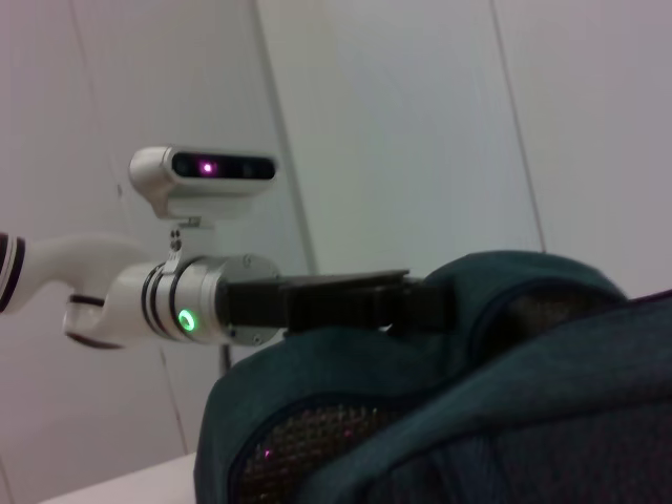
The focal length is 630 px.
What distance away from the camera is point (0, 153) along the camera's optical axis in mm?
1074

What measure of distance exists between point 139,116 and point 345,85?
416mm

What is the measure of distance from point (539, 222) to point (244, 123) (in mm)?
699

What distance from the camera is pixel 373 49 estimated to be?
85.3 centimetres

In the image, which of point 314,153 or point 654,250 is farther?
point 314,153

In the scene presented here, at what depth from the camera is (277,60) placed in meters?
1.154

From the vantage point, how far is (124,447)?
119.1 cm

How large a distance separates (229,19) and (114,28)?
20.2 cm

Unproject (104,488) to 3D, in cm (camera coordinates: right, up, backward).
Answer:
(-24.9, -24.6, -67.2)

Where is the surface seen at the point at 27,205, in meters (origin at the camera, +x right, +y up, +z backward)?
(-0.534, 0.083, -1.089)

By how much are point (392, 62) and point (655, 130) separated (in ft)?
1.273

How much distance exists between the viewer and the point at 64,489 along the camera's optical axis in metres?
1.140

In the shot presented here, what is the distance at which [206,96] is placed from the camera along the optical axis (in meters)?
1.175

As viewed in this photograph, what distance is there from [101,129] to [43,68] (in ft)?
0.437

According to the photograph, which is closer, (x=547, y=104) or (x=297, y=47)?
(x=547, y=104)

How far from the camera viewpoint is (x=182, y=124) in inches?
45.84

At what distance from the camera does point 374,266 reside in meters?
1.006

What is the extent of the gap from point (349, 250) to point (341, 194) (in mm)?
97

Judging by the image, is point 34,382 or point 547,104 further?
point 34,382

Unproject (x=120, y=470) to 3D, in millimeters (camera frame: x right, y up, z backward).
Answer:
(-412, -402, -1189)

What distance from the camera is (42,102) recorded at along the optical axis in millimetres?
1091
